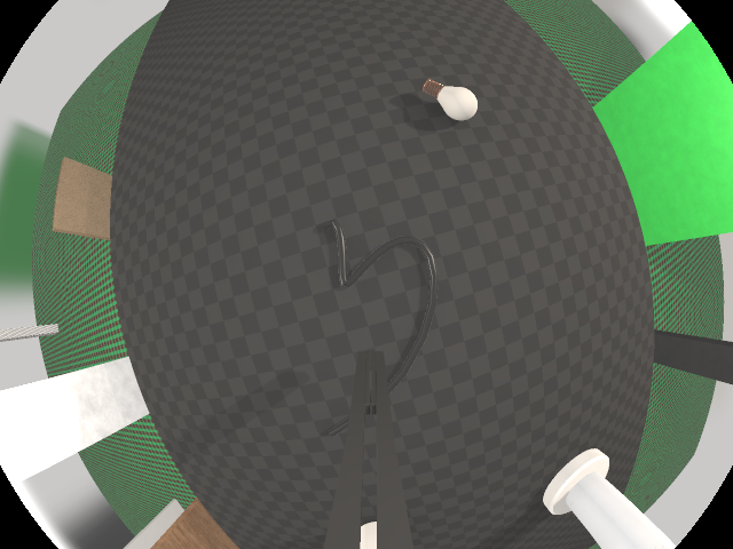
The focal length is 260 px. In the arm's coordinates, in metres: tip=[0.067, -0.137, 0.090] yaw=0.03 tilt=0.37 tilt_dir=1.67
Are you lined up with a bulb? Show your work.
Bulb: at (452, 100)
Where the gripper would land: (372, 341)
Offset right in the image ≈ 0.060 m
Offset up in the image ≈ 0.175 m
Image right, in the arm's axes = (cos(yaw), sin(yaw)) = (cos(0.03), sin(0.03)) = (1.000, 0.030)
Image up, in the arm's axes = (-sin(yaw), cos(yaw)) = (-0.030, 1.000)
Move = offset right × image right + offset up × image up = 0.060 × (1.000, 0.030) + 0.175 × (-0.030, 1.000) = (0.055, 0.177) m
New position = tip + move = (0.067, -0.137) + (0.055, 0.177) = (0.122, 0.040) m
Length of the move = √(0.055² + 0.177²) = 0.185 m
Lined up (within 0.02 m)? 0.185 ≥ 0.02, so no
